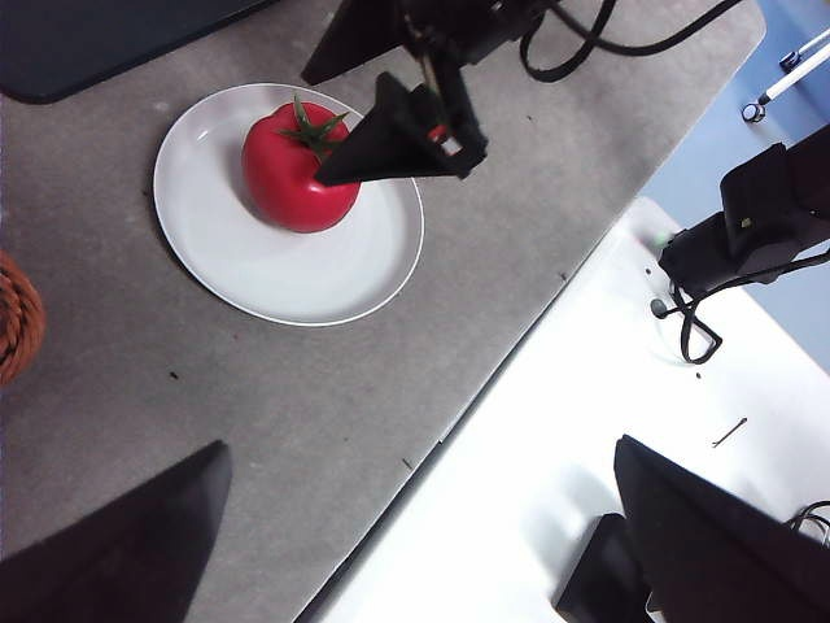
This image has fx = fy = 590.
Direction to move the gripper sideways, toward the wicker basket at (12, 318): left.
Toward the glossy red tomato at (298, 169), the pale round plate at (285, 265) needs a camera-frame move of 2cm right, 6cm up and 4cm back.
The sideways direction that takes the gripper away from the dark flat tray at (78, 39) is right.
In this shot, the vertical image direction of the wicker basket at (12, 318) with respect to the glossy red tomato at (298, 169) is down.
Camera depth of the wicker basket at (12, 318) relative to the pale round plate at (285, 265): closer.
